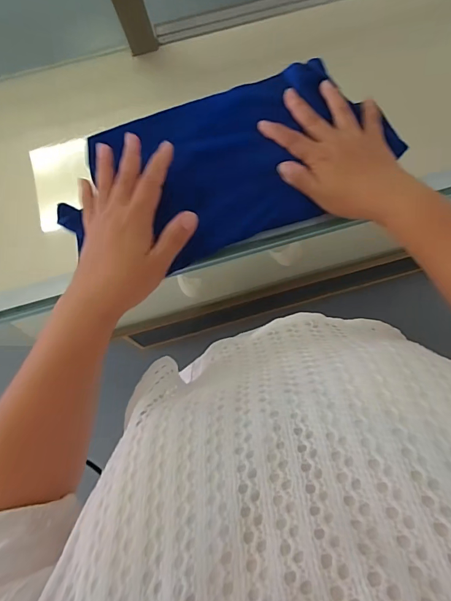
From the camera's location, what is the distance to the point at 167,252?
0.328 metres

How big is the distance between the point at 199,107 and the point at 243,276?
0.947 metres

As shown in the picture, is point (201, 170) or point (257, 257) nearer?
point (201, 170)

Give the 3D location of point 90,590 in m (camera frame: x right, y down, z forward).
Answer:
(-0.061, 0.129, 0.209)

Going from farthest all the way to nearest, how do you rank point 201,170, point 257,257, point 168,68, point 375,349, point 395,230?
point 257,257
point 168,68
point 201,170
point 395,230
point 375,349

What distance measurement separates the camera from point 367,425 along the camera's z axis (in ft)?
0.720

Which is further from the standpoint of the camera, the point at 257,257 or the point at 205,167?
the point at 257,257

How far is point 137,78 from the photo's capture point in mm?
756

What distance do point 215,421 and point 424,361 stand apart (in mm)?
129

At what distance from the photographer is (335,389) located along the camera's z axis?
0.245 metres

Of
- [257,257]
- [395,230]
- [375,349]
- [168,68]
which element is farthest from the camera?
[257,257]

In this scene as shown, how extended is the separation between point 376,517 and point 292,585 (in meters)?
0.045

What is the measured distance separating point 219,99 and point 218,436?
1.073 feet

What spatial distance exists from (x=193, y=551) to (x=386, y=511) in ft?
0.291

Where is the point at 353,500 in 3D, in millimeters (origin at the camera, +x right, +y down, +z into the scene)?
(59, 89, 199)

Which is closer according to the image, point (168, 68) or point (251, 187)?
point (251, 187)

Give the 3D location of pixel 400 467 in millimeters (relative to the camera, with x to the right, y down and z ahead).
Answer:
(82, 75, 199)

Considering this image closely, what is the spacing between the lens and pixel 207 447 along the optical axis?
24.3cm

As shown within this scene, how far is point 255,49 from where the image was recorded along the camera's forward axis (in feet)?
2.569

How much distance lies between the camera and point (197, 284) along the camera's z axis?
51.45 inches

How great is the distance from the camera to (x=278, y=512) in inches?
8.12

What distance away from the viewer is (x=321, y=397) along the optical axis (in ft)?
0.806
